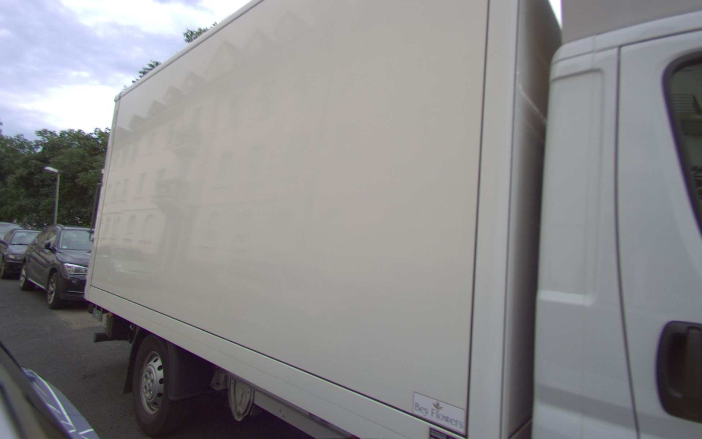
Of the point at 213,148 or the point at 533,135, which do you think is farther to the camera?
the point at 213,148

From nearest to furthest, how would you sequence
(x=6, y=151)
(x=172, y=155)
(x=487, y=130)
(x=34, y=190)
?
1. (x=487, y=130)
2. (x=172, y=155)
3. (x=34, y=190)
4. (x=6, y=151)

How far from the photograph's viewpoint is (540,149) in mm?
1056

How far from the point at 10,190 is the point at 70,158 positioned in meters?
16.3

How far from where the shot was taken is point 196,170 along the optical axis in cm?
235

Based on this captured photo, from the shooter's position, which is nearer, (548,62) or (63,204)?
(548,62)

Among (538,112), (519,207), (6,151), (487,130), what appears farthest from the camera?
(6,151)

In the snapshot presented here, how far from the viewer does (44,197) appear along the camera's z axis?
28764mm

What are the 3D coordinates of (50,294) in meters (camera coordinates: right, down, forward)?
(-6.09, 1.53, 7.51)

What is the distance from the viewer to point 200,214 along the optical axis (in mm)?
2408

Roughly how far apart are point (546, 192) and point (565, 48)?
42 cm

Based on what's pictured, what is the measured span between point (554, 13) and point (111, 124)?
4.28 meters

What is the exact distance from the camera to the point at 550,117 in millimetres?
1048

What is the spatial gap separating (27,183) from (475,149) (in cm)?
3877

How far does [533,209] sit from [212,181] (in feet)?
6.63

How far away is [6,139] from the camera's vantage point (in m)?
41.0

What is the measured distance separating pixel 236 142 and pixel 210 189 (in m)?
0.39

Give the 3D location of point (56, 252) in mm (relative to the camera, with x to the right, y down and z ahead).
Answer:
(-5406, 629, 6818)

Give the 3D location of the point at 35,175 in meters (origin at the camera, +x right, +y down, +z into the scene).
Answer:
(-24.96, -3.38, 29.35)

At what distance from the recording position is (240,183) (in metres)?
2.21

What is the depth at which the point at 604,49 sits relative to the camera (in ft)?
3.32

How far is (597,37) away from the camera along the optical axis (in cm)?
113
